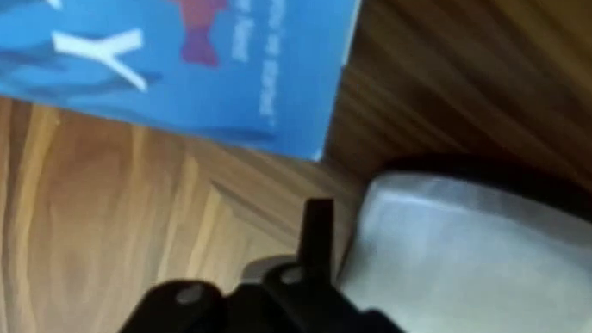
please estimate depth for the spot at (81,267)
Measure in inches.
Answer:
About 8.1 inches.
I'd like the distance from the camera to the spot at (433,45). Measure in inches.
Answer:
5.1 inches from the camera.
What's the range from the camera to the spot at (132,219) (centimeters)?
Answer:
I'd say 18.6 centimeters.
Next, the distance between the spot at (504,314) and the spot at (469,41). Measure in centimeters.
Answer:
They're about 6.2 centimeters apart.
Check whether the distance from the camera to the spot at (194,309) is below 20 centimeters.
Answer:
yes
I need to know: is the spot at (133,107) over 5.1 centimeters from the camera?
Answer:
yes
